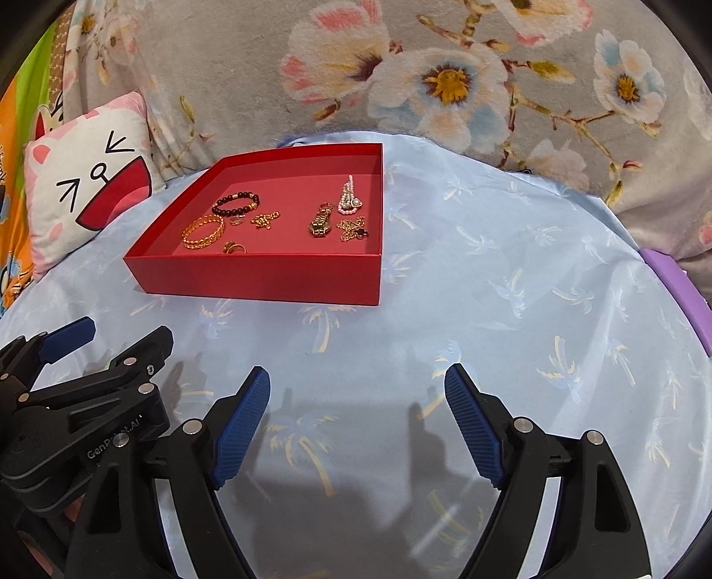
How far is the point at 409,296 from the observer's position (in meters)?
0.214

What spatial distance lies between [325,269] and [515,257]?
187 mm

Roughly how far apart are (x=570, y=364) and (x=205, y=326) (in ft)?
0.921

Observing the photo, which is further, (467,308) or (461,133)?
(461,133)

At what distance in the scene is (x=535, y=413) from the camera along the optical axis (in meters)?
0.134

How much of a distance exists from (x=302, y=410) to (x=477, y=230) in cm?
24.9

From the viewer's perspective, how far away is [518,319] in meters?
0.192

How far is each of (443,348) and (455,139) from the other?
1.165 ft

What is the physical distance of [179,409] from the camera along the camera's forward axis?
13.9 cm

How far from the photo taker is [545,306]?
0.200 meters

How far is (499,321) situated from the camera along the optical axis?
0.625ft

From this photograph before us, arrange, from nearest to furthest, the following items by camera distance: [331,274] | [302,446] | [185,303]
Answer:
[302,446] → [331,274] → [185,303]

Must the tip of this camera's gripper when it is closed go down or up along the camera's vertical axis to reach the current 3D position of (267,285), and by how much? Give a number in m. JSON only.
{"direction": "up", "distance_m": 0.047}

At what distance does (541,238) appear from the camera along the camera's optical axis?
0.825ft

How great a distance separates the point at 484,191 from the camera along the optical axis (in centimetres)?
30.9

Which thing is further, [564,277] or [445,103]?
[445,103]

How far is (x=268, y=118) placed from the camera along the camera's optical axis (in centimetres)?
39.4

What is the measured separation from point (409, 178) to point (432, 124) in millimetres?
122

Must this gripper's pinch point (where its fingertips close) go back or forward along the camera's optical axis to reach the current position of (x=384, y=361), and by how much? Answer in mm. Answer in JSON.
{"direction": "forward", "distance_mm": 43}

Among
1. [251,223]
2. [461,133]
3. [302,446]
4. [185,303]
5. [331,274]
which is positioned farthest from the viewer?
[461,133]

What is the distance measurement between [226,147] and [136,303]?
38.3 centimetres

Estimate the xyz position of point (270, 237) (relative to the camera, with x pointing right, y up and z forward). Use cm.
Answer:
(-9.2, 6.6, 27.4)

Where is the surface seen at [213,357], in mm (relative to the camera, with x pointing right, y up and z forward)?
(-101, -41, 172)

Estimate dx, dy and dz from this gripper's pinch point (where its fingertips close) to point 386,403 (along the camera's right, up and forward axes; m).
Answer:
(0.015, -0.023, 0.021)

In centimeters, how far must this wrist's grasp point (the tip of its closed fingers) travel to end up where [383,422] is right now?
3.6

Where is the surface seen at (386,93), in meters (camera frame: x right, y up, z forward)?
(0.043, 0.312, 0.331)

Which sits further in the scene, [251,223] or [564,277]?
[251,223]
